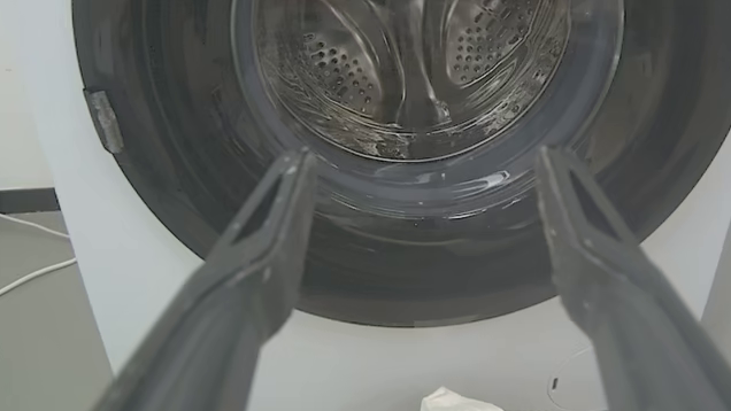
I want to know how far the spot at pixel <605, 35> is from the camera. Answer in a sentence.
The camera sees the spot at pixel <605, 35> at a depth of 43.6 centimeters.

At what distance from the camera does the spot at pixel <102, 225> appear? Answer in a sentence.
The estimated depth of the spot at pixel <102, 225> from the camera is 50.2 centimeters.

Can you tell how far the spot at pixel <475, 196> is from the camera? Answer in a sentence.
The distance between the lens and the spot at pixel <475, 196> is 50.6 centimeters.

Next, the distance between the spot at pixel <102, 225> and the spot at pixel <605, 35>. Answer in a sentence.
Taking depth into account, the spot at pixel <102, 225> and the spot at pixel <605, 35> are 44.8 centimeters apart.

